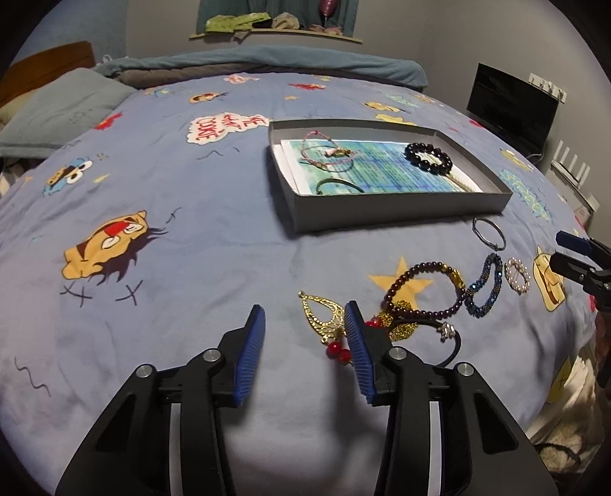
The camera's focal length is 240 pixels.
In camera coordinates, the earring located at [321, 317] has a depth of 13.9 cm.
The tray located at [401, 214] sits 19.3 cm from the camera.
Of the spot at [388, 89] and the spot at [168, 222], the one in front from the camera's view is the spot at [168, 222].
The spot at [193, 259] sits 15.7 cm from the camera.
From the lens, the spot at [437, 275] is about 16.7 cm away.
